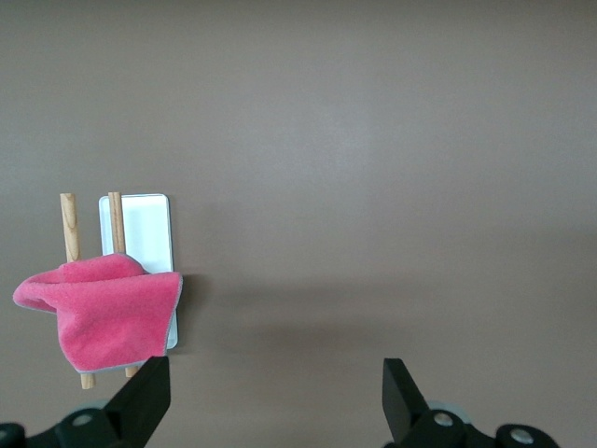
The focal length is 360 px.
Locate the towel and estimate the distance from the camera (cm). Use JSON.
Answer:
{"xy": [103, 313], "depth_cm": 43.3}

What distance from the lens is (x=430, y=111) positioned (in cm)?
52.7

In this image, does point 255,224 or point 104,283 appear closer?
point 104,283

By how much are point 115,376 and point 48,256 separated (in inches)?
8.61

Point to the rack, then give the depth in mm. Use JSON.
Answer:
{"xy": [118, 224], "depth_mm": 457}

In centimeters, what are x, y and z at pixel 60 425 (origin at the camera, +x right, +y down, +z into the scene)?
(-6.9, 5.6, 10.2)

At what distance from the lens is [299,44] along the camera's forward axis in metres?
0.530

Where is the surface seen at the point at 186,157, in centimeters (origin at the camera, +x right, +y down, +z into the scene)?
(-17.5, -10.7, 54.7)

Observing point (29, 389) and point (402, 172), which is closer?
point (402, 172)

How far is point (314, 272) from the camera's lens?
549 mm

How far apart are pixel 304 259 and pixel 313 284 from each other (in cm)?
4.1

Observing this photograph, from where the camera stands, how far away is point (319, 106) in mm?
534

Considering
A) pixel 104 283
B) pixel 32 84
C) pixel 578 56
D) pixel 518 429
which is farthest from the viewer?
pixel 32 84

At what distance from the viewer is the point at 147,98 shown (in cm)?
54.4

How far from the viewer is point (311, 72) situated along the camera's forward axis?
53.1 cm

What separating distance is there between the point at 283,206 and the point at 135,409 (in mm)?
437

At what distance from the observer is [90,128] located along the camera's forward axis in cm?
55.1

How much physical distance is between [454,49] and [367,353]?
18.40 inches

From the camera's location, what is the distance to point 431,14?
0.519 metres
